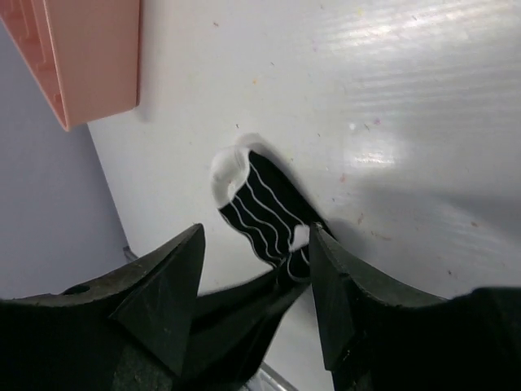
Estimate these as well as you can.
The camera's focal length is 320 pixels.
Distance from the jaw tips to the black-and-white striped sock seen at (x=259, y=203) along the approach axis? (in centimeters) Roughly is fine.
7 cm
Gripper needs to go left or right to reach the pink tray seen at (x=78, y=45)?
Left
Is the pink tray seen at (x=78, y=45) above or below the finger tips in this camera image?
Above
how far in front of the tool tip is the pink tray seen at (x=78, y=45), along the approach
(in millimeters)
203 mm
